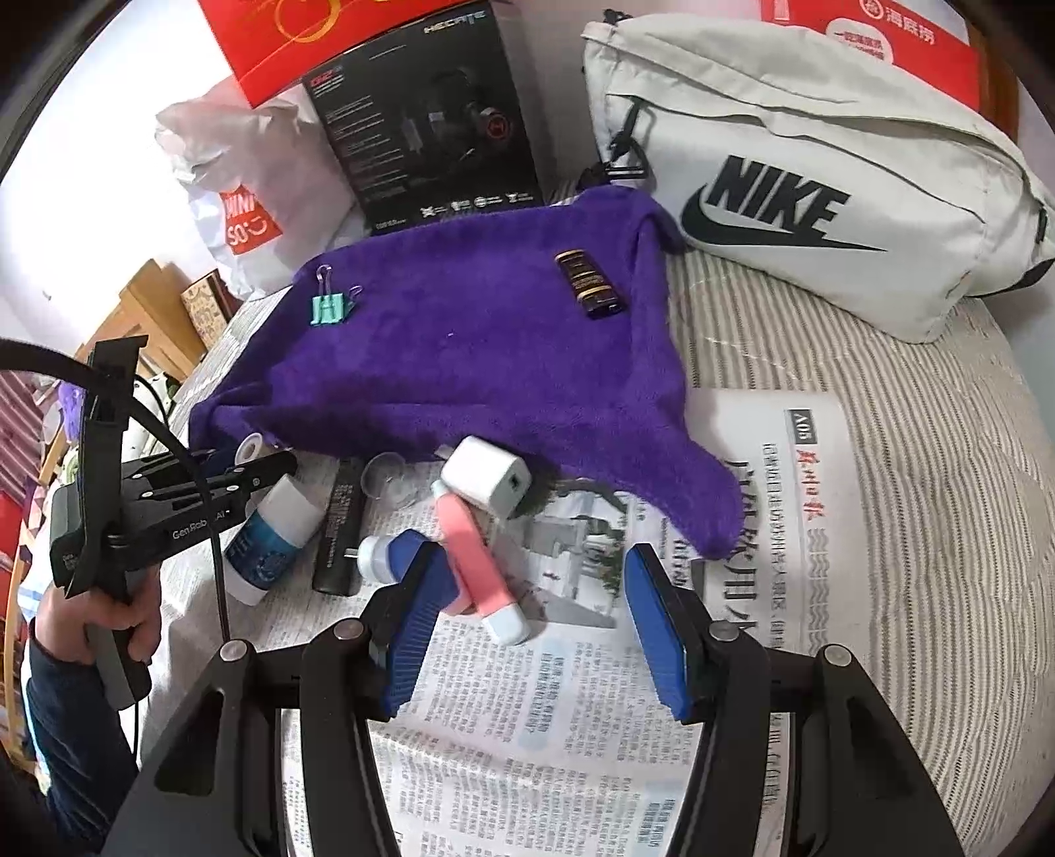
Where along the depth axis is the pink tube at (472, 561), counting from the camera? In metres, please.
0.169 metres
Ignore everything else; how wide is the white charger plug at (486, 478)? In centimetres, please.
2.7 centimetres
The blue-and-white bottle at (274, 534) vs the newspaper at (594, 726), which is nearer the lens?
the newspaper
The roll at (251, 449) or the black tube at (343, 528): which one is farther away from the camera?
the roll
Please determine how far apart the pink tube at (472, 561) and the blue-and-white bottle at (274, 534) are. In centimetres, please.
11.2 centimetres
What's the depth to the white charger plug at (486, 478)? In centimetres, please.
17.2 centimetres
